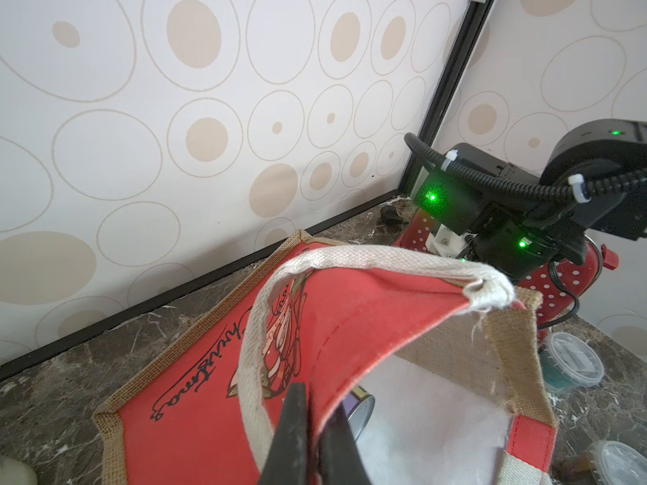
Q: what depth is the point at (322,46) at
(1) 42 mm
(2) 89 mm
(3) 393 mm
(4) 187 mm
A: (3) 393 mm
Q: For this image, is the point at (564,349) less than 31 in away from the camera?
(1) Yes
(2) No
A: (1) Yes
